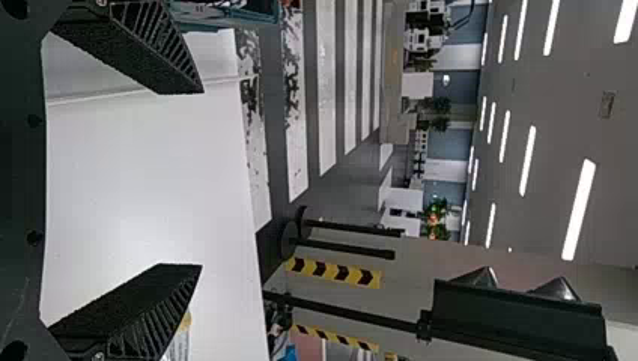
Measured from the camera, the farther of the surface at (473,38) and the surface at (521,245) is the surface at (473,38).
The surface at (595,312) sits 4.7 feet from the camera.
Along the camera's viewing axis, the surface at (524,130) is 20.3 feet out.
The surface at (262,41) lies at roughly 6.9 feet from the camera.
